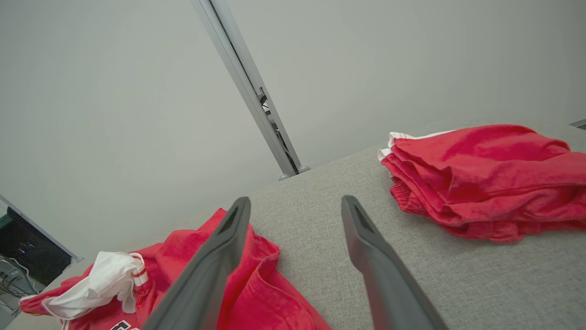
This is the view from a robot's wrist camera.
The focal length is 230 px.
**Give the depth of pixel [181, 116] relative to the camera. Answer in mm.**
Approx. 630 mm

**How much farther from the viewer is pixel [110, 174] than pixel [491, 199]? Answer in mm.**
Approx. 553 mm

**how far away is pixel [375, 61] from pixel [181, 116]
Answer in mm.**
Approx. 541 mm

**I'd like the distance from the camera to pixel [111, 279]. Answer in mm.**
Approx. 228 mm

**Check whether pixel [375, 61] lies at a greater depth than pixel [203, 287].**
Yes

